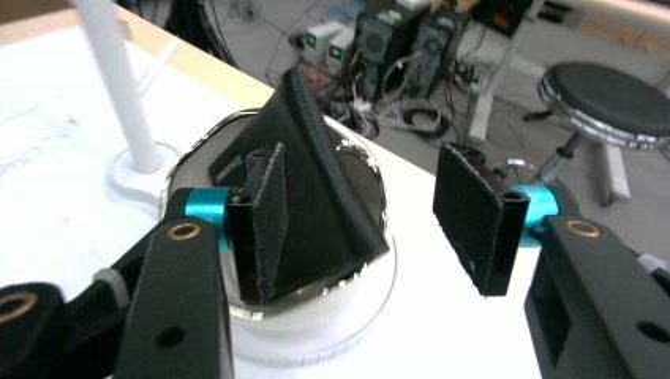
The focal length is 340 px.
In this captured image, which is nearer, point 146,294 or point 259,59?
point 146,294

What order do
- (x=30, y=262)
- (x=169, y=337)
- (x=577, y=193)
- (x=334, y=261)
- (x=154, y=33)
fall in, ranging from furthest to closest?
(x=577, y=193), (x=154, y=33), (x=30, y=262), (x=334, y=261), (x=169, y=337)

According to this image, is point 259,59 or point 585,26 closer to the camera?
point 259,59

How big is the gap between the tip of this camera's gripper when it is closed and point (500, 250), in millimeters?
44

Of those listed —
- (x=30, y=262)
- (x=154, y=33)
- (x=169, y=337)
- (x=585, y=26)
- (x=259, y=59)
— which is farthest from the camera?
(x=585, y=26)

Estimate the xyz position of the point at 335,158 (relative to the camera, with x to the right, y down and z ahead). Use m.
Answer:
(0.001, -0.014, 0.157)

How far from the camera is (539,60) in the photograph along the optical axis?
2072mm

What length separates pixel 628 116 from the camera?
77.0 centimetres

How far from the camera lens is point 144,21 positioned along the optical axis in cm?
50.5

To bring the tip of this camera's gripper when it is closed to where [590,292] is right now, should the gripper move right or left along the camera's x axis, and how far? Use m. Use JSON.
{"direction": "right", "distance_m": 0.033}

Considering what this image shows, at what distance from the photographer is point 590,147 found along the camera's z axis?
1.595m

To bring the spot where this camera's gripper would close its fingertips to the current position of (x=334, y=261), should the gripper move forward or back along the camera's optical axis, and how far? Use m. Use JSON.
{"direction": "forward", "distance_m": 0.045}

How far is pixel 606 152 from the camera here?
1507mm

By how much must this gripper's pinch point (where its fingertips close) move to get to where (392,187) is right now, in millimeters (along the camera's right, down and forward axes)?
(49, -8, 229)

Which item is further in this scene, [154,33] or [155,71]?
[154,33]

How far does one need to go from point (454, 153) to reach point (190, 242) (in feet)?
0.245

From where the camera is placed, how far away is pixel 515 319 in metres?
0.262

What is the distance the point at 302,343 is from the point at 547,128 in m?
1.814

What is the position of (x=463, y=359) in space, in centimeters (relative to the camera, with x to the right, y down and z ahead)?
(9.0, 11.8, 23.7)

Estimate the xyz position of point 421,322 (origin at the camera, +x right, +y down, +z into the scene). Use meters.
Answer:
(0.063, 0.098, 0.250)

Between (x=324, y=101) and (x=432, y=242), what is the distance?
1.323 meters

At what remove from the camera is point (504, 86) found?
6.121 feet

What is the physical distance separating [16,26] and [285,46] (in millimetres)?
1551

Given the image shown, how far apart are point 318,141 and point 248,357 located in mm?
148

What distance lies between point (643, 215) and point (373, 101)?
1.172 m

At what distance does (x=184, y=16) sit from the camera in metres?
1.211

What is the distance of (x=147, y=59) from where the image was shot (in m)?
0.418
